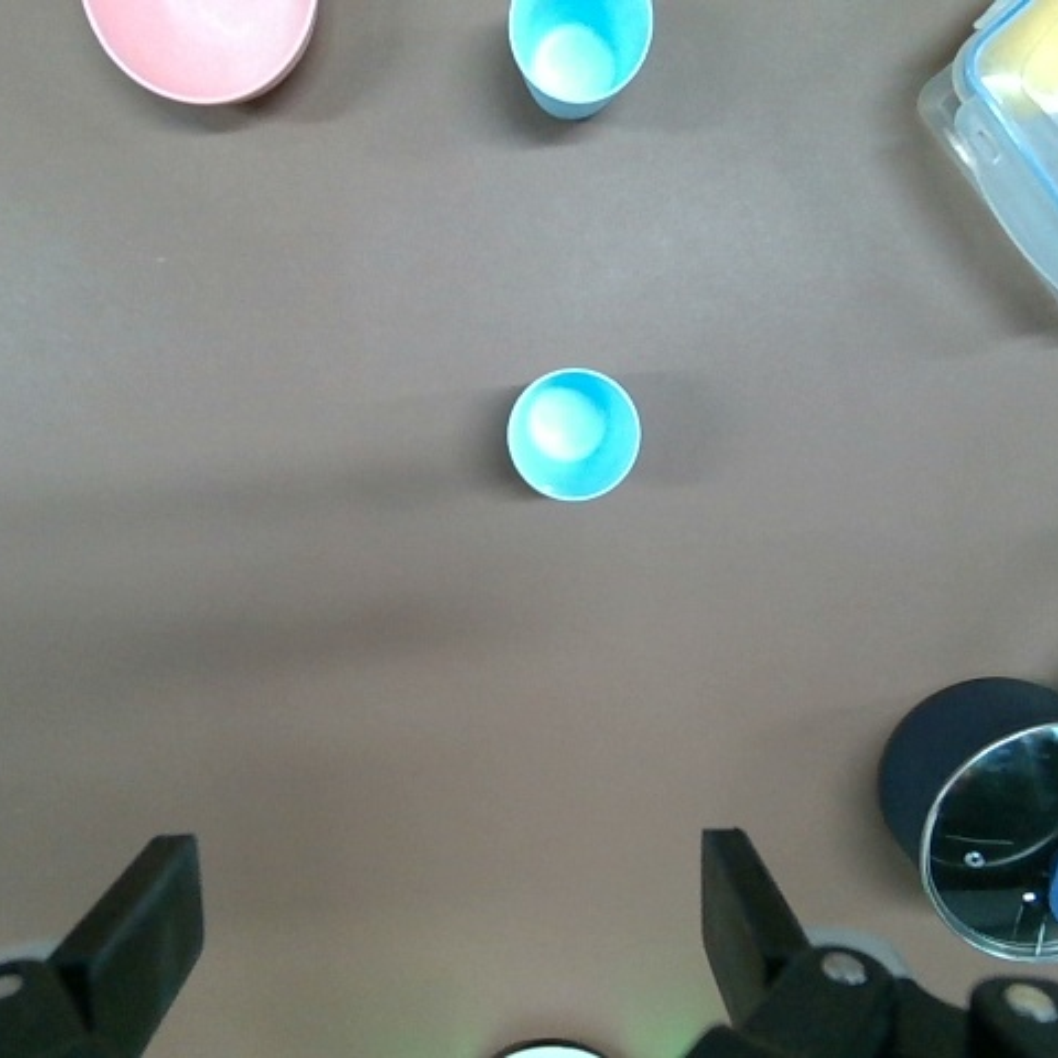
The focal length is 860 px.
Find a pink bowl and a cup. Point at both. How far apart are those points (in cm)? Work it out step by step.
Pink bowl: at (203, 54), depth ≈ 52.3 cm
Cup: at (580, 49), depth ≈ 52.0 cm
Gap across the image ≈ 23.3 cm
Depth gap = 52.3 - 52.0 = 0.3 cm
Total distance = sqrt(gap across the image^2 + depth gap^2) = sqrt(23.3^2 + 0.3^2) = 23.3 cm
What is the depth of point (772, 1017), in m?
0.095
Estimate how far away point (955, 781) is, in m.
0.532
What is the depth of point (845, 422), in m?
0.570
